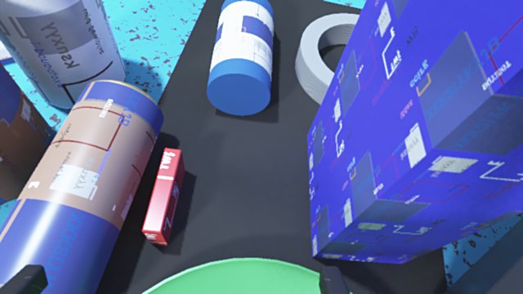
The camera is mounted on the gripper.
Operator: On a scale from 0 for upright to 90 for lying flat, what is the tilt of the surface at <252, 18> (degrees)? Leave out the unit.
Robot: 79
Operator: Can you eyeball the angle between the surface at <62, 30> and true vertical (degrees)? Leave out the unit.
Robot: 0
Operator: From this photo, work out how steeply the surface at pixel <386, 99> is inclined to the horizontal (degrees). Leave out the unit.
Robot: 90
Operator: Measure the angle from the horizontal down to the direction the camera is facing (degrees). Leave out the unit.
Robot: 58
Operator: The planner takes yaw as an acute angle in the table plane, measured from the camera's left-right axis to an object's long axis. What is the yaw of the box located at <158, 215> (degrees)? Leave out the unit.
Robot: 85
